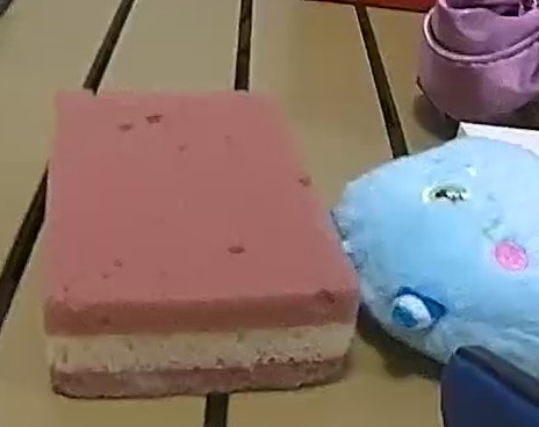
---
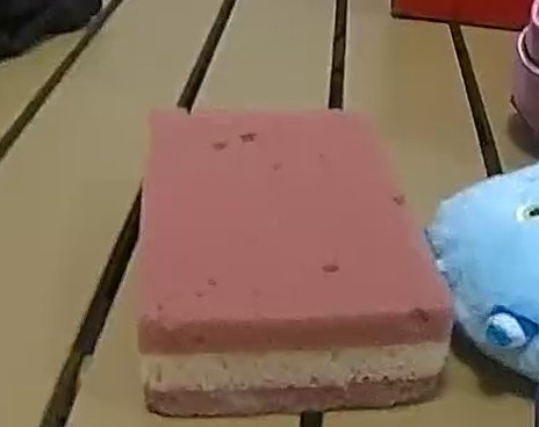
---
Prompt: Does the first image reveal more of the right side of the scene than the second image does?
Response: yes

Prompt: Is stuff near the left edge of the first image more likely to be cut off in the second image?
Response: no

